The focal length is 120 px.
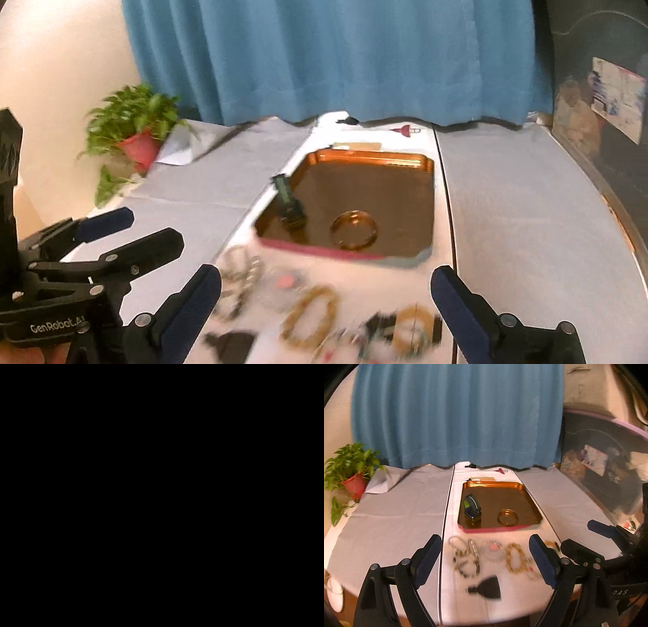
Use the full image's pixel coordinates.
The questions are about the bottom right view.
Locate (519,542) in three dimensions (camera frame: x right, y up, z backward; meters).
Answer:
(0.091, -0.108, -0.305)

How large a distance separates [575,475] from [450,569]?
0.767 meters

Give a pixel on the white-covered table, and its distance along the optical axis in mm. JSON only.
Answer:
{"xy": [394, 513], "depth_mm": 362}

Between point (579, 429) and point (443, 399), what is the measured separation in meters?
0.715

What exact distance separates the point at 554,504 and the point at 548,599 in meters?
0.357

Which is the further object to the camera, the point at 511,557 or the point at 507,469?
the point at 507,469

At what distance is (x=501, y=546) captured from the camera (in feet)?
0.974

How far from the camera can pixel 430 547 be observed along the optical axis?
0.089 metres

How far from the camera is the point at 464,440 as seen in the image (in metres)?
0.606

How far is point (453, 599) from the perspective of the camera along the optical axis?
0.184 m

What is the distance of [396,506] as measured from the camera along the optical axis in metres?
0.393

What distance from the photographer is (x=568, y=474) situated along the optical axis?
648mm

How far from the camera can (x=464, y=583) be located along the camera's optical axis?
215 mm

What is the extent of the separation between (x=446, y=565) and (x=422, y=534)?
0.122 metres

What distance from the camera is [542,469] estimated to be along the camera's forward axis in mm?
720

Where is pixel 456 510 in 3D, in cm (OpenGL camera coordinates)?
(-9.4, -2.8, -39.9)

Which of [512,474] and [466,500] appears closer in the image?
[466,500]

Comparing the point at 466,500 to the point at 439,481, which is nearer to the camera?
the point at 466,500
